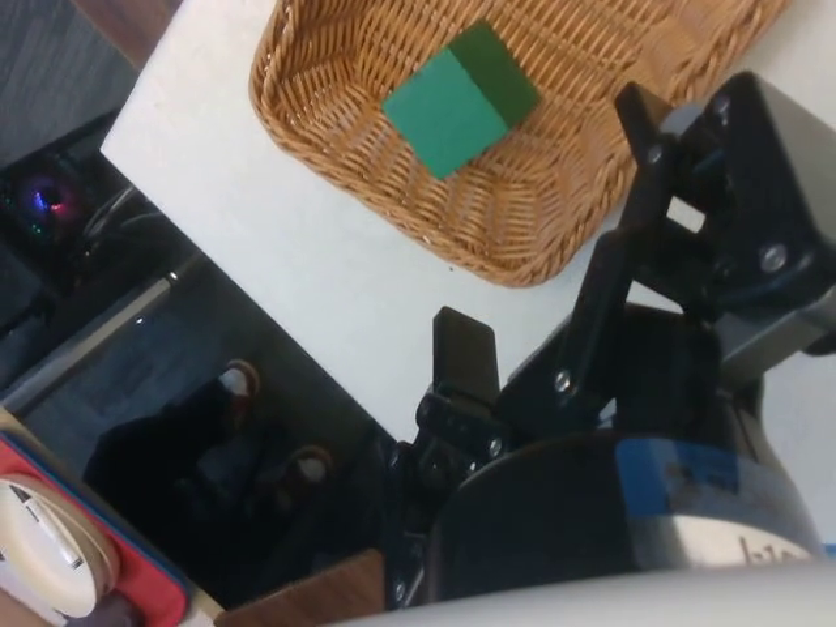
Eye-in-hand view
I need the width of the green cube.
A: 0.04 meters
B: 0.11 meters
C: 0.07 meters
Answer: C
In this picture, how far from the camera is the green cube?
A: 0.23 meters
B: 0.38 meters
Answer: B
